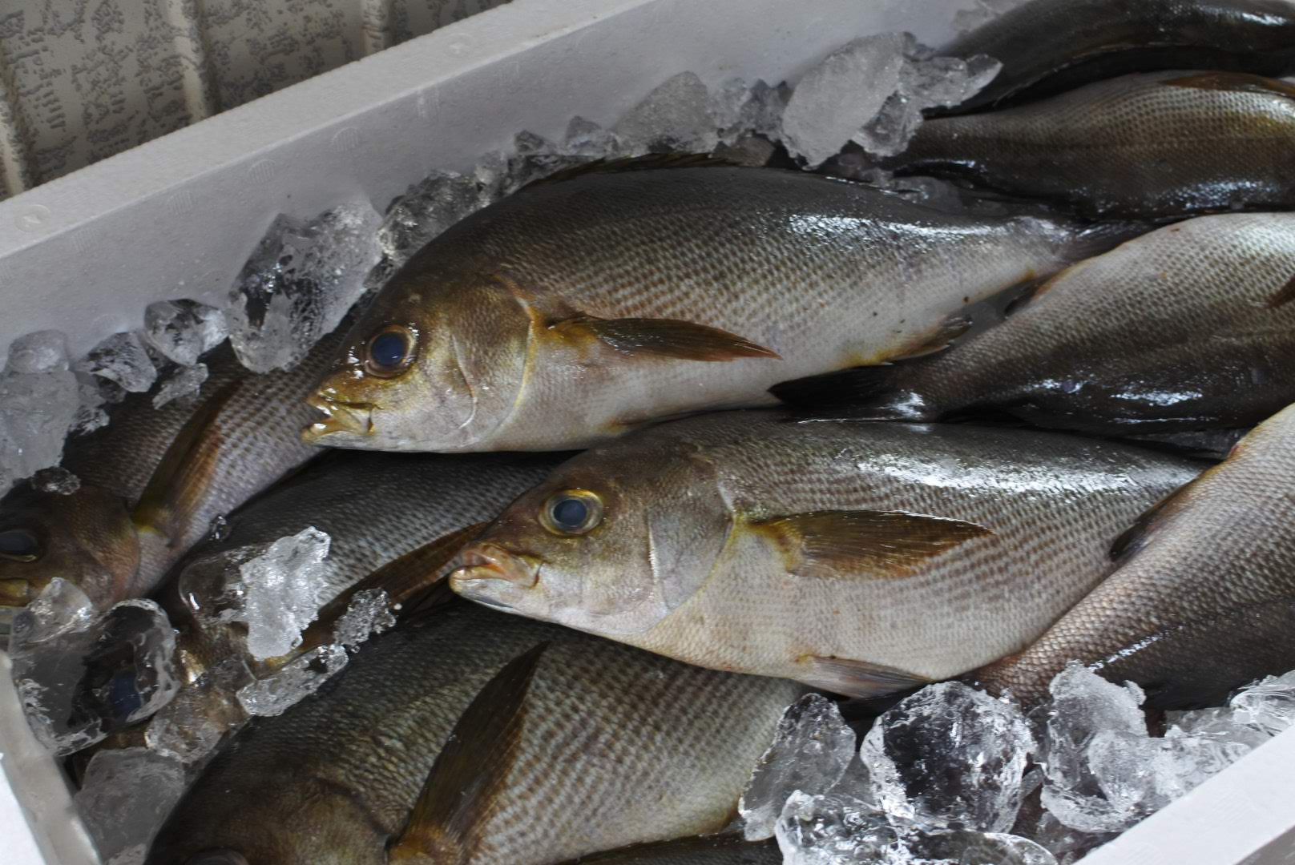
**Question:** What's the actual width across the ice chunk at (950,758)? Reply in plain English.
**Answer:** The real width of the ice chunk at (950,758) is roughly 55 mm.

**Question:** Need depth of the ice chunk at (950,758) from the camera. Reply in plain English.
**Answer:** Along the camera's viewing axis, the ice chunk at (950,758) is 589 mm out.

